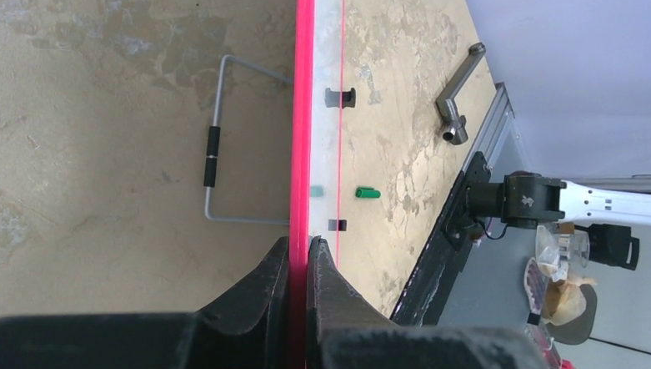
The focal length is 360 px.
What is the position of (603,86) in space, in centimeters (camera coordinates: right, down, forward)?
(53.6, -18.8, 68.9)

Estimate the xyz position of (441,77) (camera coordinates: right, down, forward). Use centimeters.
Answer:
(19.9, -18.4, 61.8)

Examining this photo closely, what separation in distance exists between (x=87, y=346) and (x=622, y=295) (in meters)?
2.510

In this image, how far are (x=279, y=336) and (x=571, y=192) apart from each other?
599 mm

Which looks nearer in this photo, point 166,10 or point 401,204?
point 166,10

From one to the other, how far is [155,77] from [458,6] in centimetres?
57.9

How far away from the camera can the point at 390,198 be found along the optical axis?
1.710ft

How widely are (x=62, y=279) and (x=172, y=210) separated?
0.301 ft

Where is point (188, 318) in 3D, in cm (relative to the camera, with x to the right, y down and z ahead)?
(-1.4, 1.3, 3.5)

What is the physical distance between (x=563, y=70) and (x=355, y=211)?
55.7 cm

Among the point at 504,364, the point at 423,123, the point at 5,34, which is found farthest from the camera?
the point at 423,123

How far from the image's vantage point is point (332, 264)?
11.3 cm

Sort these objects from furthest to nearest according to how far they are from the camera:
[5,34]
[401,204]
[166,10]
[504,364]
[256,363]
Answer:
[401,204] > [166,10] > [5,34] > [256,363] > [504,364]

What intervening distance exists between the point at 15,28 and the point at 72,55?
1.28 inches

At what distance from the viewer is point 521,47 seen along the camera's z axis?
0.716 metres

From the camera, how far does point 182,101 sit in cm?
31.2

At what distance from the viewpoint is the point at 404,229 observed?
0.547 m

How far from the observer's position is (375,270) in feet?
1.642

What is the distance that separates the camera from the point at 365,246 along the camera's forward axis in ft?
1.590

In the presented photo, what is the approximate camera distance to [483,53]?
2.221 feet

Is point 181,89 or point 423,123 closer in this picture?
point 181,89

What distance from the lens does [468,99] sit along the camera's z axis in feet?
2.257

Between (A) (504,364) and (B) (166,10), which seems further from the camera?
(B) (166,10)
